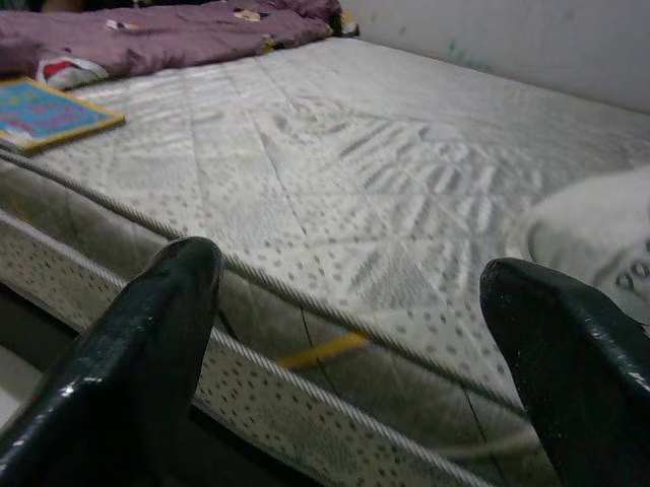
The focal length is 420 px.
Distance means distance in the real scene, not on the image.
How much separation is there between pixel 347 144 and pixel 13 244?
1.545ft

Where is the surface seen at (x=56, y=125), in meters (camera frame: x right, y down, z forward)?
(-0.359, -0.155, 0.542)

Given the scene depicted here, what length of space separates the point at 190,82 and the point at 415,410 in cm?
73.5

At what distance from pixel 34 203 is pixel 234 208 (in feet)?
0.742

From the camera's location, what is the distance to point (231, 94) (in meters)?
0.778

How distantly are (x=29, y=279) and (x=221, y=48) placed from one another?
2.294 feet

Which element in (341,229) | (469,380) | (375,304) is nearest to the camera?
(469,380)

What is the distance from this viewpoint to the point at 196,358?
0.085 metres

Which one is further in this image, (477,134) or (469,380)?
(477,134)

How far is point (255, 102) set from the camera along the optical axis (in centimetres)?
75.9

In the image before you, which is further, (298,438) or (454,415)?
(298,438)

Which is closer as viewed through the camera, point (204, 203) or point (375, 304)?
point (375, 304)

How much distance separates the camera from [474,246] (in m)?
0.469

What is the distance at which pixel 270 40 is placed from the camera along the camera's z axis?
1149mm

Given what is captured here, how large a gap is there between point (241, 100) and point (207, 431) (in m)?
0.553

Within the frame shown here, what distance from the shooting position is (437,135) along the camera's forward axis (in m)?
0.769

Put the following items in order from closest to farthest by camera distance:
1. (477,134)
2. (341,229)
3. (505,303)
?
1. (505,303)
2. (341,229)
3. (477,134)

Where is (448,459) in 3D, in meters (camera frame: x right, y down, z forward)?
(0.094, 0.170, 0.321)

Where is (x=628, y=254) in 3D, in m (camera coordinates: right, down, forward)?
(0.244, 0.010, 0.333)

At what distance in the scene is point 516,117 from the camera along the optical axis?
0.984m

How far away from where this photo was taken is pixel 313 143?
64.2cm

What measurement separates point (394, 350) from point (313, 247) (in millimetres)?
138

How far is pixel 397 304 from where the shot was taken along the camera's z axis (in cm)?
36.8
